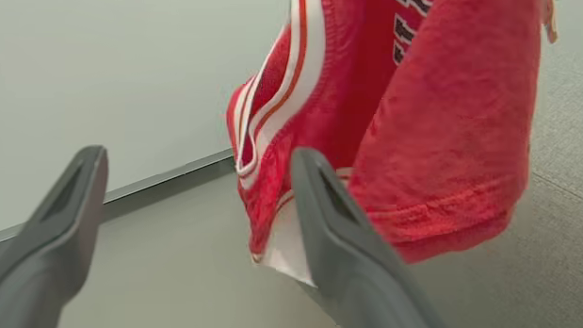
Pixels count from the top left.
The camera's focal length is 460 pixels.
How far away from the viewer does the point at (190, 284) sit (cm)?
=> 68
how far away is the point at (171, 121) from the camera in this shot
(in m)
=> 0.73
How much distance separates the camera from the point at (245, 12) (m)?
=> 0.72
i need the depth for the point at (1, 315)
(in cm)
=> 6
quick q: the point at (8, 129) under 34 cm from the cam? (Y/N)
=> N.
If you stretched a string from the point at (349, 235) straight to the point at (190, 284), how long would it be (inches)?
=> 25
